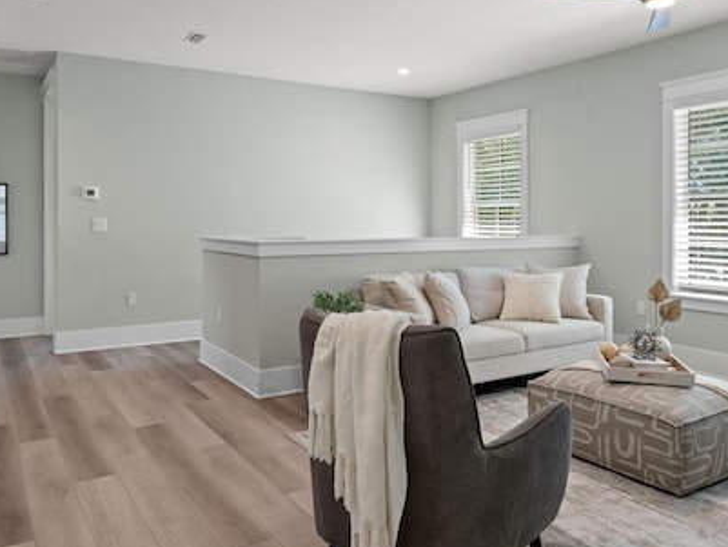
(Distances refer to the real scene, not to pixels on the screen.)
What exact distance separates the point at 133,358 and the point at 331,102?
3687mm

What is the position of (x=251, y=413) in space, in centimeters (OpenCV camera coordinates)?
(-74, 90, 392)

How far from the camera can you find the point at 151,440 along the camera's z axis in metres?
3.44

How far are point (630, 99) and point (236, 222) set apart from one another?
13.3 feet

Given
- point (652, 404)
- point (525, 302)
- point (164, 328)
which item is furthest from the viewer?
point (164, 328)

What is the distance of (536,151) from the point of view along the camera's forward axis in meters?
6.45

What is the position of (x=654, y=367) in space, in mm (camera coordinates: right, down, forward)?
(1465, 470, 3197)

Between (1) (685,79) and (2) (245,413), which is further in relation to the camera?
(1) (685,79)

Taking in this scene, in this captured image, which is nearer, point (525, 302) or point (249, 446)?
point (249, 446)

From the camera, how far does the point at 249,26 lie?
4.69m

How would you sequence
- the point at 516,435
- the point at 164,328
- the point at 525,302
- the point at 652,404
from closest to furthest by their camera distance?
1. the point at 516,435
2. the point at 652,404
3. the point at 525,302
4. the point at 164,328

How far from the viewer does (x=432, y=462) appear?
1808 mm

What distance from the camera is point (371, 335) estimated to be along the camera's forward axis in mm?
1794

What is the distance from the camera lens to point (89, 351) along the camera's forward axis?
553cm

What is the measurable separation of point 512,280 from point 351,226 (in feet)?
9.14

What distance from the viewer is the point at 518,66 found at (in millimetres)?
6151

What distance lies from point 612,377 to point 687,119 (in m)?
3.01

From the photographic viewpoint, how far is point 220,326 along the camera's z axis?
192 inches

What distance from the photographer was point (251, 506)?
2.70 m

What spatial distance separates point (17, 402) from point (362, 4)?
12.2 ft

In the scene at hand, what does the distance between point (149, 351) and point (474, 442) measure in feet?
14.5

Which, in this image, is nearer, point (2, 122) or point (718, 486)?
point (718, 486)

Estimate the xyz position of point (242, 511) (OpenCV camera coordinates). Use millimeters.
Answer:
(-532, 1023, 2646)
